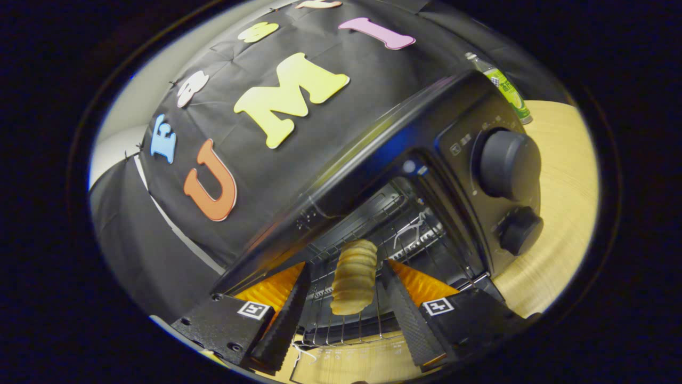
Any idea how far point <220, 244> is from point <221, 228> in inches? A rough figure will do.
4 inches
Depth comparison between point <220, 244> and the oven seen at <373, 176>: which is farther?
point <220, 244>
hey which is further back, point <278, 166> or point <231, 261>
point <231, 261>
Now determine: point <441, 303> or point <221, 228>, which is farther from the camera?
point <221, 228>
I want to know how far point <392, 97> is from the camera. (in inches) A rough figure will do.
16 inches
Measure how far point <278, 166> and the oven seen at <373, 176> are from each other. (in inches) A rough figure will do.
19 inches
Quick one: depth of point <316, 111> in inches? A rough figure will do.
17 inches
